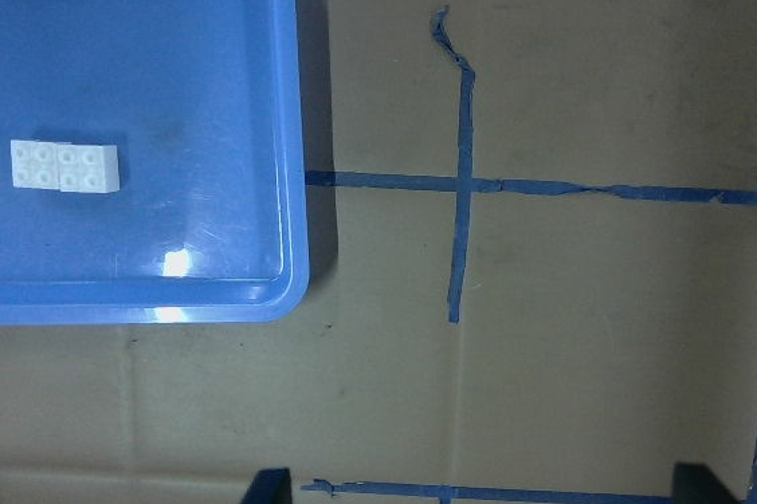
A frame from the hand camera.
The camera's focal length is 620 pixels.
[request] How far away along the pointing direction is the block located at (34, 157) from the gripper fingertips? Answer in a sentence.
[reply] The fingertips would draw even with the block located at (34, 157) after a forward move of 27.2 centimeters.
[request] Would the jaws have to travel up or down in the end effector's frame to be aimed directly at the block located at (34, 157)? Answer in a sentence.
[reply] In the gripper's own frame, pointing straight at the block located at (34, 157) requires the gripper to move up.
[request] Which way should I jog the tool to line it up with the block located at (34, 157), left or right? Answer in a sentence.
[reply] To line up with the block located at (34, 157), the gripper must shift left.
